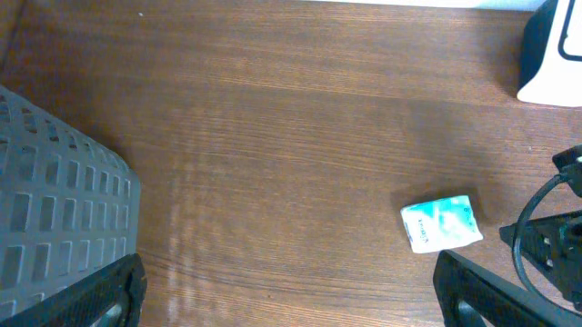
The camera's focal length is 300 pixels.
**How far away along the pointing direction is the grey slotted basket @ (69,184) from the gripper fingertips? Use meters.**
0.154 m

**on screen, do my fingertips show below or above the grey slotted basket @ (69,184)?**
below

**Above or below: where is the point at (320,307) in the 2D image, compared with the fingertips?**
below

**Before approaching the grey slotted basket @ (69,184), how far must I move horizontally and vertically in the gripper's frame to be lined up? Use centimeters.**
left 19.7 cm, then down 5.8 cm

